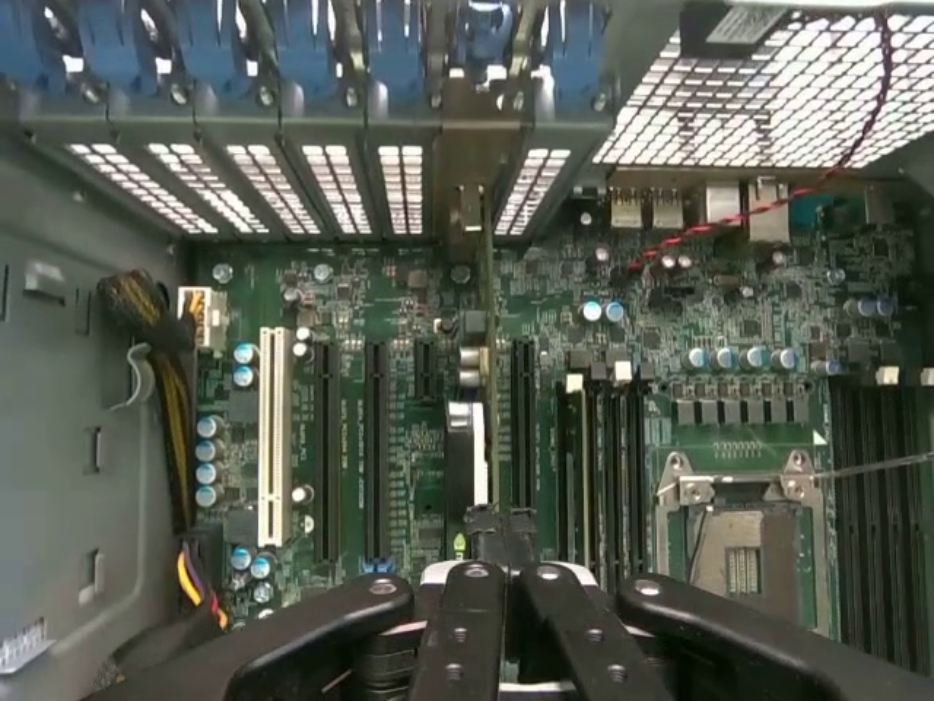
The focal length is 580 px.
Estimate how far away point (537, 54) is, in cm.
13.7
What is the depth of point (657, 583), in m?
0.104
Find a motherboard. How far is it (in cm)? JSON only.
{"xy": [660, 431], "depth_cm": 24.8}
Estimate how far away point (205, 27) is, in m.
0.122
